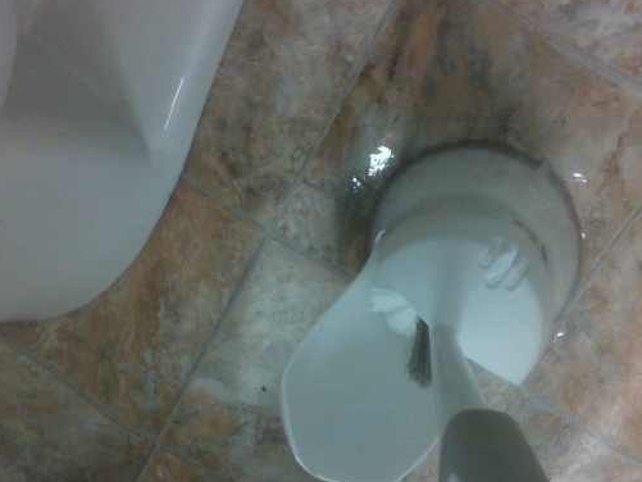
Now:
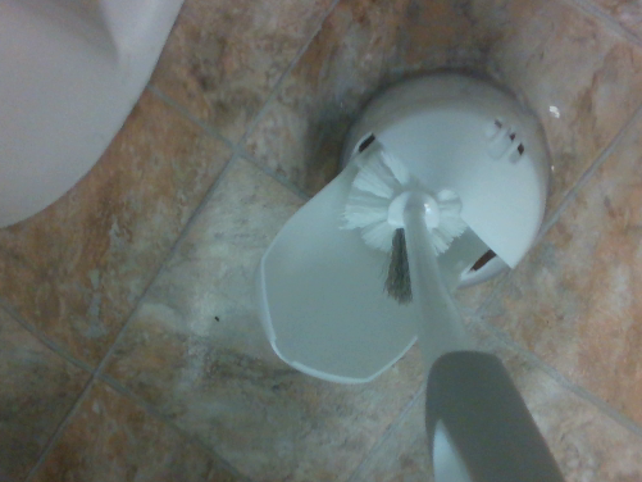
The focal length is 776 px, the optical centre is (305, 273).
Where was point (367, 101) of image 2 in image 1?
[390, 178]
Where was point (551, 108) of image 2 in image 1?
[577, 174]
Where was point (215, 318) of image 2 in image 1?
[262, 388]
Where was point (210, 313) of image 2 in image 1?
[257, 384]
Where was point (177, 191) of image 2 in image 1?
[217, 272]
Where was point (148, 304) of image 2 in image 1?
[198, 378]
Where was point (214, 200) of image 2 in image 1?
[252, 279]
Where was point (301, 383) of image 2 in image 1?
hidden
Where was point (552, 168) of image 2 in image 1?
[582, 235]
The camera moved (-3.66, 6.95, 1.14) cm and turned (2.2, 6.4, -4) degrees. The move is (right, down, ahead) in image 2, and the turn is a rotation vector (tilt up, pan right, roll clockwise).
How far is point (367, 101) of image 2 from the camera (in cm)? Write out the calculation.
Same point in image 1: (390, 178)
Lens distortion: small
Corrected for the turn = (390, 178) rotated by (-2.2, -6.4, 4) degrees = (308, 212)
Parallax in y = 212 - 101 = 111 px
Pixels from centre = 212 - 273 = -61 px
Depth = (focal length * move down - pixels from centre * move ahead) / parallax = (776 * 6.95 - (-61) * 1.14) / 111 = (5393.2 - (-69.54)) / 111 = 5462.74 / 111 = 49.2 cm
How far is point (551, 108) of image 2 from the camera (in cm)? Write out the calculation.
Same point in image 1: (577, 174)
Lens distortion: small
Corrected for the turn = (577, 174) rotated by (-2.2, -6.4, 4) degrees = (487, 222)
Parallax in y = 222 - 108 = 114 px
Pixels from centre = 222 - 273 = -51 px
Depth = (focal length * move down - pixels from centre * move ahead) / parallax = (776 * 6.95 - (-51) * 1.14) / 114 = (5393.2 - (-58.14)) / 114 = 5451.34 / 114 = 47.8 cm
